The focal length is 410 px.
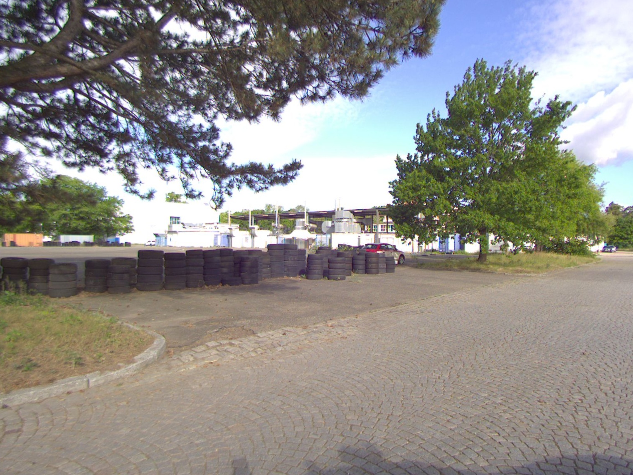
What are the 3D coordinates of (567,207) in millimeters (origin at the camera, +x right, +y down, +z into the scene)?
(22558, -2615, 37003)

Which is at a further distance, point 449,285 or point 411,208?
point 411,208

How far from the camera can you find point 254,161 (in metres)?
9.65

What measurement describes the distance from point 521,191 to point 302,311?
1671 centimetres

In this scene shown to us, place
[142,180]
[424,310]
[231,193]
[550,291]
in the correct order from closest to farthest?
1. [142,180]
2. [424,310]
3. [231,193]
4. [550,291]

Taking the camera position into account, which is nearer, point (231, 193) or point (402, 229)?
point (231, 193)

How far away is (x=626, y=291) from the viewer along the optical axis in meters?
12.6

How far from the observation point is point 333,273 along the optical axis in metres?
15.4

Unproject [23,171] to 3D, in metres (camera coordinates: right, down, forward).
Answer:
(-5.66, -1.22, 7.87)

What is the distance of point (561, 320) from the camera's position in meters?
7.77

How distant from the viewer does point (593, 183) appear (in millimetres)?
43583

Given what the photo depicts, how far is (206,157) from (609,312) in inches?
373

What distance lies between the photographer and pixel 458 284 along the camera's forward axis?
1415cm

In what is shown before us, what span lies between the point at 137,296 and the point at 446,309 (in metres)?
7.40

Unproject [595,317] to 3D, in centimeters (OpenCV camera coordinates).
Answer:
(553, 153, 814)

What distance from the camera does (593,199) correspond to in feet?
139

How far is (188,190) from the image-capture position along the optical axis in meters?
9.17

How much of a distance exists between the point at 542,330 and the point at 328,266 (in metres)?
9.20

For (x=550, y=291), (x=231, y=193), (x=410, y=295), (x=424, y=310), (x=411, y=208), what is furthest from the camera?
(x=411, y=208)

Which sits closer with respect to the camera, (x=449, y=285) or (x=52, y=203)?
(x=52, y=203)

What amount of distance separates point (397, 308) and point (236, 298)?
12.8 ft

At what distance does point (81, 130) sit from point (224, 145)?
4.08 m

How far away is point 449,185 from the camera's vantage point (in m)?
25.9
